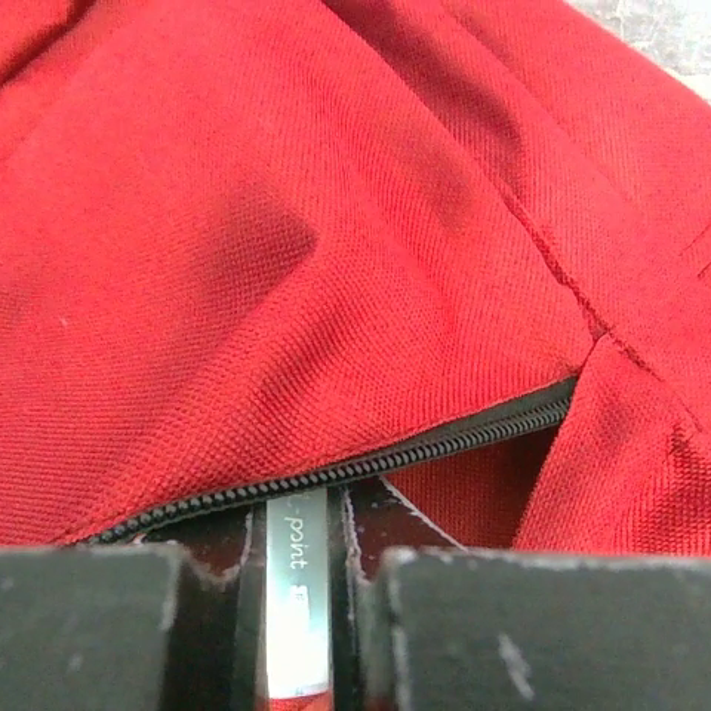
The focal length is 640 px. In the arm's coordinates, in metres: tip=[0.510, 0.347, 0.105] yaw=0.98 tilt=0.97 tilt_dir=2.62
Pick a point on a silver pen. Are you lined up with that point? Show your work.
Silver pen: at (296, 593)
Going straight down, the gripper lands at: (304, 429)
Offset right in the picture ≈ 0.005 m
Offset up in the picture ≈ -0.025 m
Picture right, in the arm's axes = (cos(yaw), sin(yaw)) = (cos(0.98), sin(0.98)) = (0.557, 0.830)
Picture up, in the arm's axes = (-sin(yaw), cos(yaw)) = (-0.830, 0.557)
Move = offset right · picture right + offset up · picture up = 0.005 · (0.557, 0.830) + (-0.025) · (-0.830, 0.557) = (0.024, -0.010) m
Goal = tip + move = (0.510, 0.347) + (0.024, -0.010) = (0.534, 0.337) m
Distance to move = √(0.024² + (-0.010)²) = 0.026 m
Lined up (within 0.02 m)? 0.026 ≥ 0.02, so no
